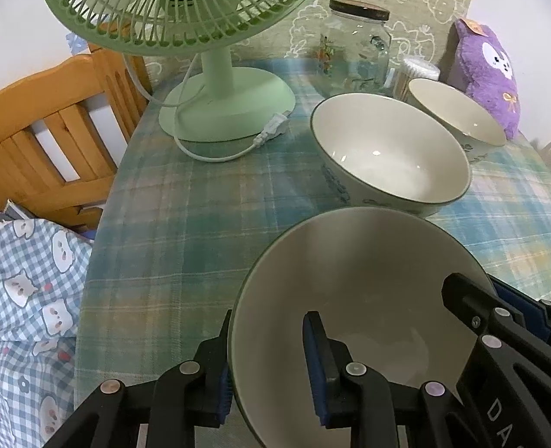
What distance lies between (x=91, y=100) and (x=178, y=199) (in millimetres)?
347

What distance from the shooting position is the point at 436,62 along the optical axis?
369 mm

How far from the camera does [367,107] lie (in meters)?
0.205

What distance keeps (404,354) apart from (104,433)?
147 millimetres

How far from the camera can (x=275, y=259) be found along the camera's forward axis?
0.107 m

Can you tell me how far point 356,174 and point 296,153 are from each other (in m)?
0.072

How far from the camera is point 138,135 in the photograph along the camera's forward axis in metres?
0.282

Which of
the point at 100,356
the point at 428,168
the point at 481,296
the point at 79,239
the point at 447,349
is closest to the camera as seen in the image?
the point at 481,296

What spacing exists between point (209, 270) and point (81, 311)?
11.5 centimetres

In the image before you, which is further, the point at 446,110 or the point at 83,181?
the point at 83,181

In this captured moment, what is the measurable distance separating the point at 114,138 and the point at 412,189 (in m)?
0.514

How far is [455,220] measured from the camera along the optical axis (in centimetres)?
21.6

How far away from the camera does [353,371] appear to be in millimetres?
69

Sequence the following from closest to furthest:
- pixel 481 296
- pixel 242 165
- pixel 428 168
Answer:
pixel 481 296 < pixel 428 168 < pixel 242 165

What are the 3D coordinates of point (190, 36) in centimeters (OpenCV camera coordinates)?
(-6.2, -14.1, 15.5)

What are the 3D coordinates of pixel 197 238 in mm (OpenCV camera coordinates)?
(-61, 11, 201)

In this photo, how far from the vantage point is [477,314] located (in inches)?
3.36

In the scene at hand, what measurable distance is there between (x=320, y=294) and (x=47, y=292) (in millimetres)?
573

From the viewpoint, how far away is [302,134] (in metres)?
0.276

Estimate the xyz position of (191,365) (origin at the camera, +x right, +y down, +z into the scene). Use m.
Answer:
(-0.026, 0.044, 0.071)

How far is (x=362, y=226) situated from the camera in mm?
124

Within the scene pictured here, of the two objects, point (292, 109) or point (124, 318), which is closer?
point (124, 318)

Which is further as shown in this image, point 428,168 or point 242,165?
point 242,165
